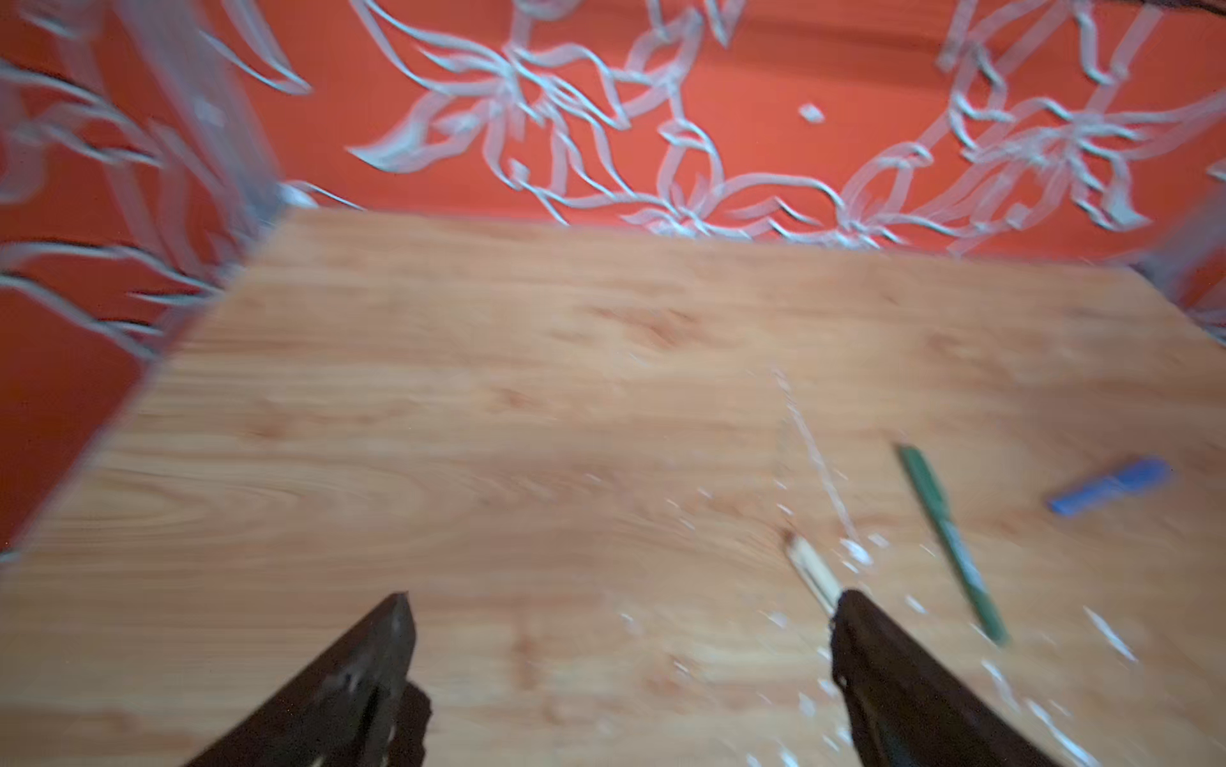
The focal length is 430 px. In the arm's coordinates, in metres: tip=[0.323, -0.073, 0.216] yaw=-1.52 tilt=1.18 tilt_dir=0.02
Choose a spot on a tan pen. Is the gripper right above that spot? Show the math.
Tan pen: pixel (810, 570)
Going straight down, the gripper lands at: (588, 711)
Error right in the picture: about 0.156 m
Error up in the picture: about 0.076 m
Picture right, in the arm's axes = (cos(yaw), sin(yaw)) = (cos(-1.52), sin(-1.52)) = (0.051, -0.999)
Picture up, in the arm's axes = (-sin(yaw), cos(yaw)) = (0.999, 0.051)
Move = error right * picture right + error up * picture up = 0.156 * (0.051, -0.999) + 0.076 * (0.999, 0.051) = (0.084, -0.152) m
New position = tip + move = (0.323, -0.073) + (0.084, -0.152) = (0.407, -0.225) m
Distance to move = sqrt(0.084^2 + (-0.152)^2) = 0.174 m
Lined up (within 0.02 m)? 0.174 >= 0.02, so no
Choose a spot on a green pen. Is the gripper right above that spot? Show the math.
Green pen: pixel (949, 540)
Going straight down, the gripper lands at: (588, 711)
Error right in the picture: about 0.267 m
Error up in the picture: about 0.096 m
Picture right, in the arm's axes = (cos(yaw), sin(yaw)) = (cos(-1.52), sin(-1.52)) = (0.051, -0.999)
Picture up, in the arm's axes = (-sin(yaw), cos(yaw)) = (0.999, 0.051)
Move = error right * picture right + error up * picture up = 0.267 * (0.051, -0.999) + 0.096 * (0.999, 0.051) = (0.110, -0.262) m
New position = tip + move = (0.323, -0.073) + (0.110, -0.262) = (0.433, -0.335) m
Distance to move = sqrt(0.110^2 + (-0.262)^2) = 0.284 m
Lined up (within 0.02 m)? 0.284 >= 0.02, so no
